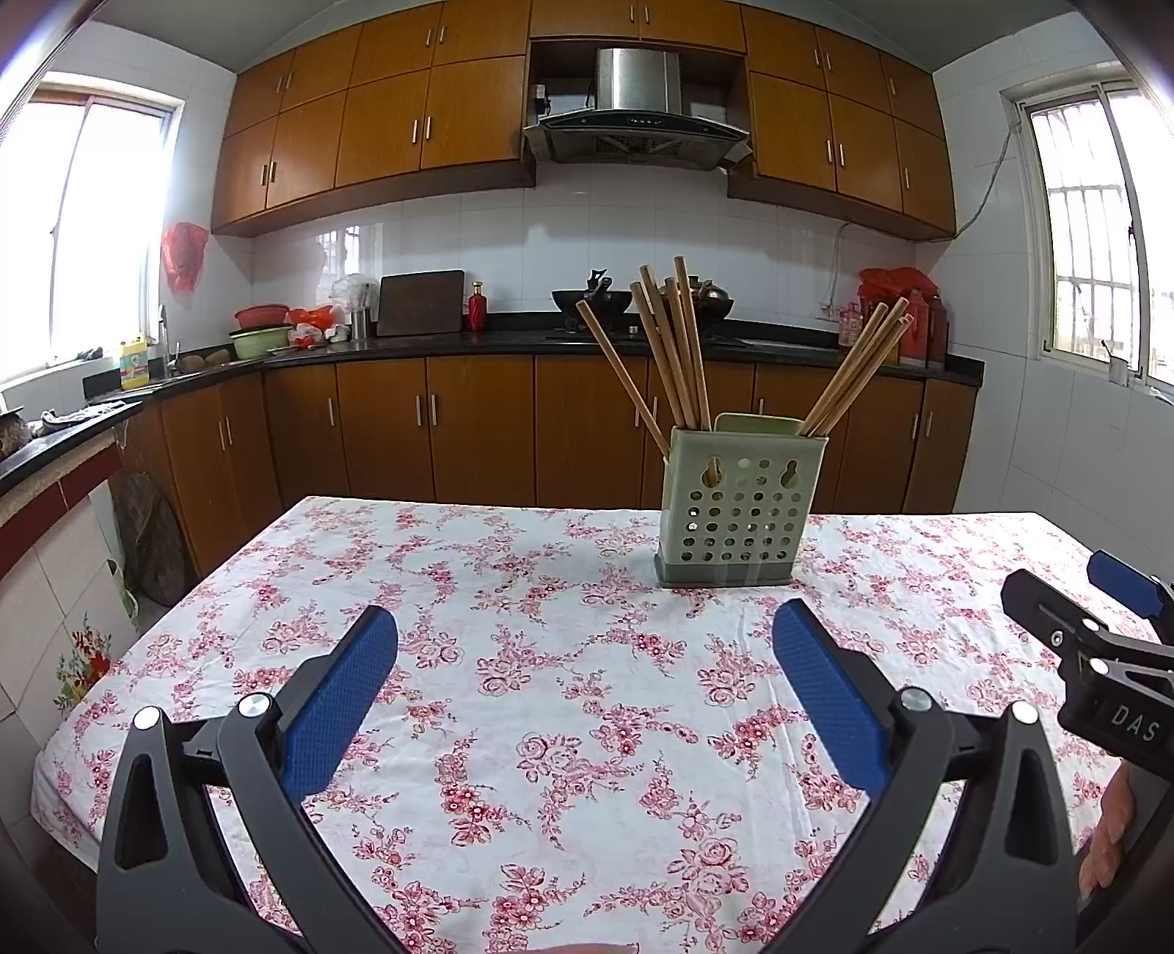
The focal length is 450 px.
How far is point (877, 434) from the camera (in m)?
1.496
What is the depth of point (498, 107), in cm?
128.2
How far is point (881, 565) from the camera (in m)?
0.403
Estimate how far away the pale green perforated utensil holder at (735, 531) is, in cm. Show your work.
True span ≈ 15.3 cm
Opposite edges: (730, 585), (751, 413)
Apparent span = √((751 - 730)² + (585 - 413)²) = 173 px
Depth = focal length × true span / apparent span = 450 × 15.3 / 173 = 39.8 cm
